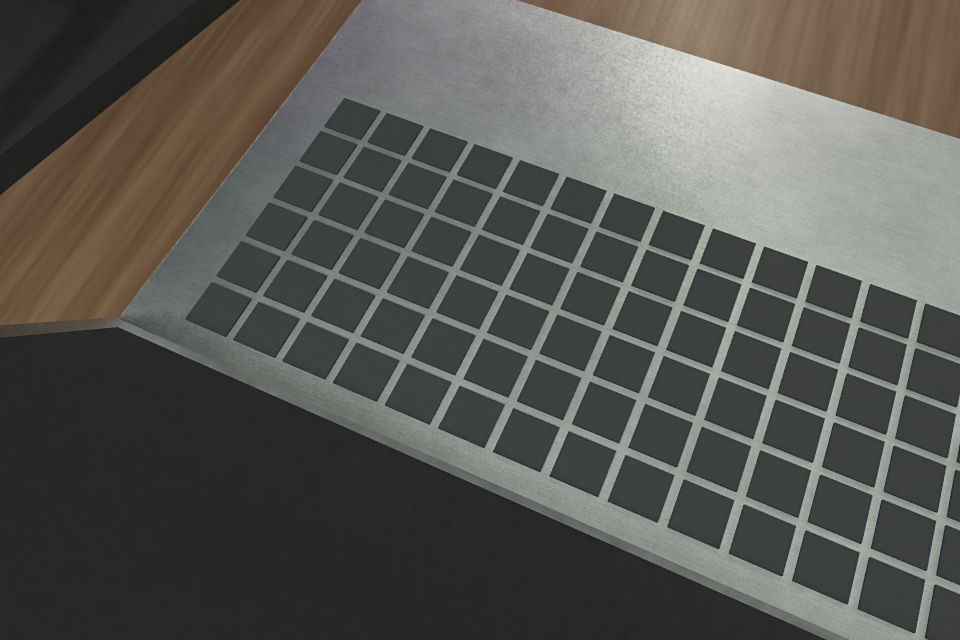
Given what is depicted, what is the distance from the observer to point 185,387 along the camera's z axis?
0.787 ft

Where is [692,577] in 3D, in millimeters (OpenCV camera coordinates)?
(61, 73, 239)

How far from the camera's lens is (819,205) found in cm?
31.0

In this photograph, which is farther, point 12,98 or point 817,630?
point 12,98

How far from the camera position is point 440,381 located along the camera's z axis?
273mm

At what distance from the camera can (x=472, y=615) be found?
0.17 metres

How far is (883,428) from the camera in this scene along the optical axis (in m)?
0.27

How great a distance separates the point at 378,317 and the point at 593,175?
3.92 inches

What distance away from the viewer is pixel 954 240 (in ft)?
0.99

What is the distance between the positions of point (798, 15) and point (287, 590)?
34.2 cm

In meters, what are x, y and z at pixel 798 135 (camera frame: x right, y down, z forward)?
(0.124, -0.072, 0.327)

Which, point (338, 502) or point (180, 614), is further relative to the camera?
point (338, 502)

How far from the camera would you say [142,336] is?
0.901 feet

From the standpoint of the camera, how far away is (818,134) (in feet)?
1.07

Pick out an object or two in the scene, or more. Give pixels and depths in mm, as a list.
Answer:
- laptop [512, 364]: 276 mm

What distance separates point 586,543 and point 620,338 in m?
0.08

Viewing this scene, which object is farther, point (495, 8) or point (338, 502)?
point (495, 8)

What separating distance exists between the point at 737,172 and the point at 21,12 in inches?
11.90
